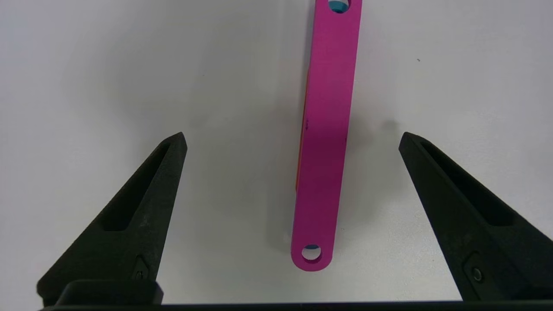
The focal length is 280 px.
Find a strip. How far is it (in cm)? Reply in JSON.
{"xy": [324, 142], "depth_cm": 12.0}
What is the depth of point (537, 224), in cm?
14.2
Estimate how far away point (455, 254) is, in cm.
8.5
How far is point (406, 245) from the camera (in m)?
0.14
